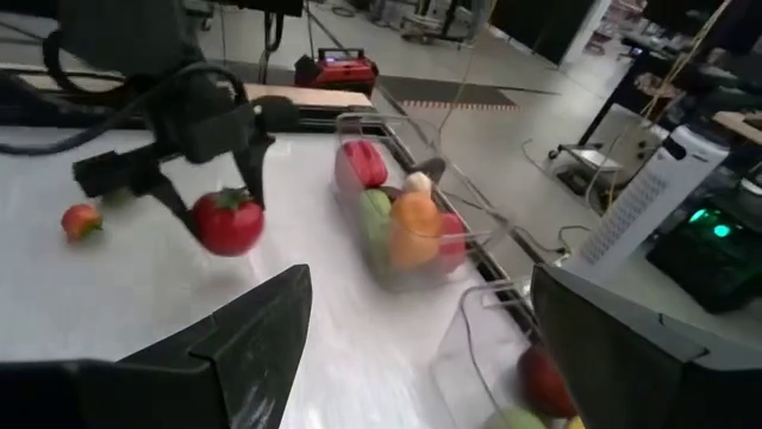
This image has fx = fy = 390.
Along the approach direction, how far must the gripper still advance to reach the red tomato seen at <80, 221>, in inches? ~10.6 in.
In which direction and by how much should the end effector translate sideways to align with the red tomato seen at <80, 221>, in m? Left: 0.325 m.
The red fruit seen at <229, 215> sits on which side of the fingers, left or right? Left.
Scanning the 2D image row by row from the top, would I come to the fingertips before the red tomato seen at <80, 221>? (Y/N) N.
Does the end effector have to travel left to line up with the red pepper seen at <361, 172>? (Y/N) Y.
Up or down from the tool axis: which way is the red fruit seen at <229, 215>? Down.
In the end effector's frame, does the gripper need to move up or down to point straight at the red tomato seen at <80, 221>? Down.
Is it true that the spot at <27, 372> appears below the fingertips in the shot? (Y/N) Y.
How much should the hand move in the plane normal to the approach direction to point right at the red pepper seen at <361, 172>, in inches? Left: 1.8 in and down: 2.9 in.
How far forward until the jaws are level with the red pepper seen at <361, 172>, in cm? ~43.1 cm.
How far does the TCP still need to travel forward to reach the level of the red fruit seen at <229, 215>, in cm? ~25.2 cm.
